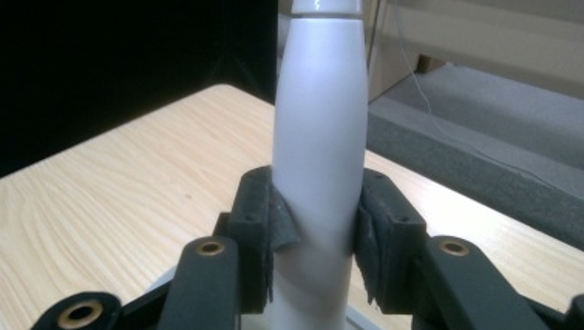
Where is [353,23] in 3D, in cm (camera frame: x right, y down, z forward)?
(1.4, -3.4, 8.1)

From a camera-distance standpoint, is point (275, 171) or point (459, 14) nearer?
point (275, 171)

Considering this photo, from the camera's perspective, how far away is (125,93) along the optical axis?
937 mm

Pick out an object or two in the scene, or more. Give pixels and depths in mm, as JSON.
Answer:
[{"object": "white handle", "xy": [317, 178], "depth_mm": 86}]

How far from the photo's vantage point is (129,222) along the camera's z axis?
0.34 m

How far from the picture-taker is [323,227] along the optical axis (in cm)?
9.0

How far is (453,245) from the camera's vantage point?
0.07 metres

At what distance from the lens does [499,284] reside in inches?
2.35

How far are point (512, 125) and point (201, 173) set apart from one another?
194.3 centimetres

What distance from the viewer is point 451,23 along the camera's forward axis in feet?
4.75

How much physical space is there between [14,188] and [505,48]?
64.29 inches

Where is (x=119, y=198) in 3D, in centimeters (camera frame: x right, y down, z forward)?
(-19.0, 3.7, 36.3)

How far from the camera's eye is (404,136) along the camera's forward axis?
1.75m

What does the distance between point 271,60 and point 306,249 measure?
4.150ft

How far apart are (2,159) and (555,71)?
1.82m

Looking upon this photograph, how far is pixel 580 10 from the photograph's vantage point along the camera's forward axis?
1215 millimetres

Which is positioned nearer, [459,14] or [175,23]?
[175,23]

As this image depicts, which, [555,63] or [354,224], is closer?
[354,224]
